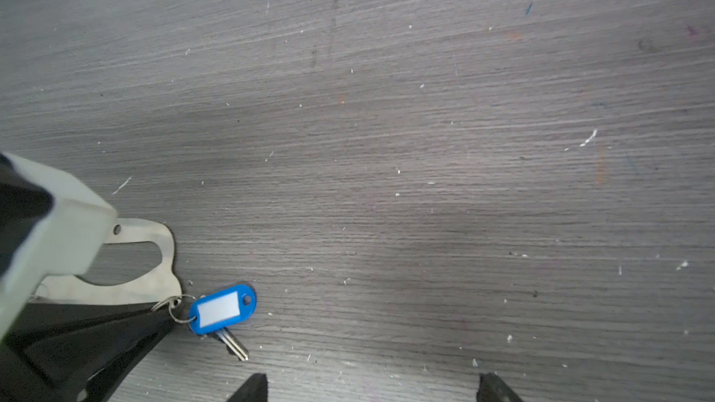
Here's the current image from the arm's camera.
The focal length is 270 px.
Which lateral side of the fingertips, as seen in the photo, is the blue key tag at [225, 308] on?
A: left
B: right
A
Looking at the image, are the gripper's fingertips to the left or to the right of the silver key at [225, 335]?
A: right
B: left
A
